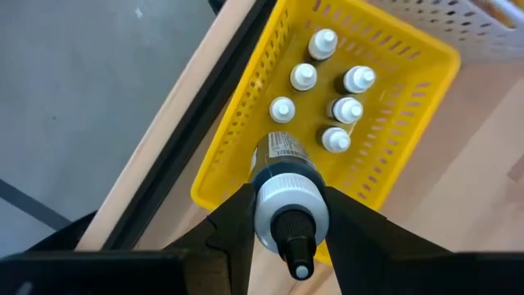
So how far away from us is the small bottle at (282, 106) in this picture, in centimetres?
About 17.6 centimetres from the camera.
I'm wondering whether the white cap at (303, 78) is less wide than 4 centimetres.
yep
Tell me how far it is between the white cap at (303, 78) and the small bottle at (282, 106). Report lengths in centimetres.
Best guess: 2.3 centimetres.
